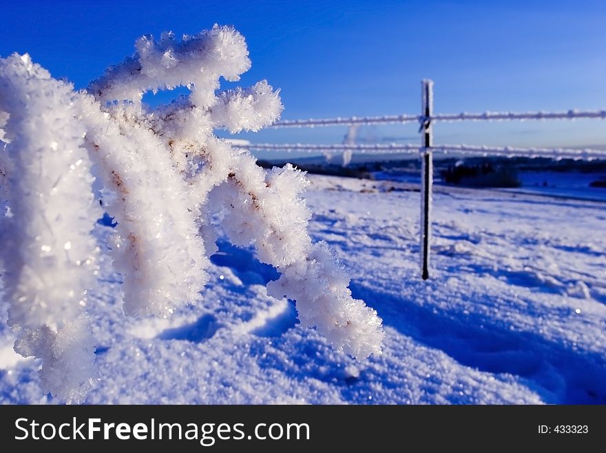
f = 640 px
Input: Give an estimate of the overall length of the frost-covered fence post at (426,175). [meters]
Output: around 1.280 m
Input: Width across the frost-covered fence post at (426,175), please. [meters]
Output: around 0.071 m
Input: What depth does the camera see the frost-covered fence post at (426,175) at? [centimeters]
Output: around 408.7 cm
